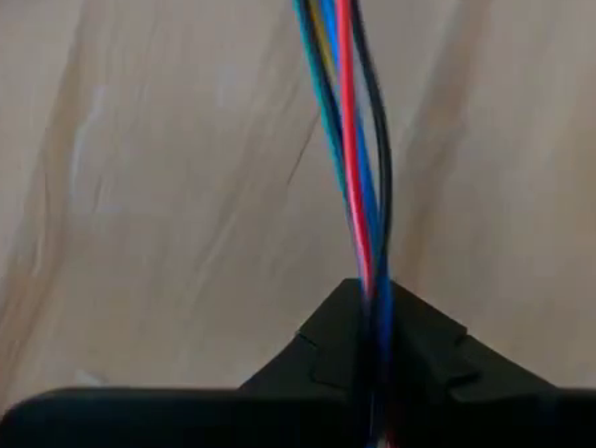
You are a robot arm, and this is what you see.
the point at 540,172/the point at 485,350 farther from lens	The point at 540,172
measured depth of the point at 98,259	11.1 centimetres
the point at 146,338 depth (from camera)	11.5 centimetres
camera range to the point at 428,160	11.7 centimetres
